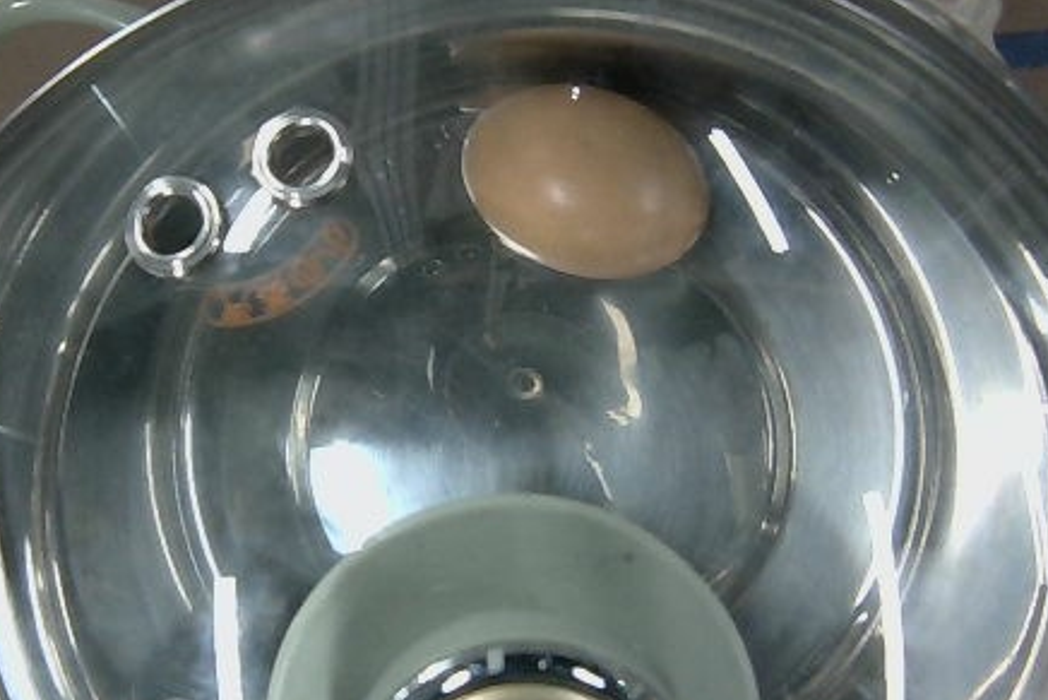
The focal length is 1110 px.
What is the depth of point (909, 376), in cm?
25.0
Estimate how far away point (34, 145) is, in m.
0.198
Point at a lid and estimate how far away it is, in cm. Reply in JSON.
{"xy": [18, 520], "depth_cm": 22.4}
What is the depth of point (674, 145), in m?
0.244
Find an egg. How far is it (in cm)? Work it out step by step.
Pixel: (582, 179)
Opposite edges: (468, 128), (700, 233)
Size in the image = √((700 − 468)² + (233 − 128)²) = 255 px
Physical size ≈ 6.0 cm
Depth = focal length × physical size / size in the image = 1110 × 6.0 / 255 = 26.1 cm
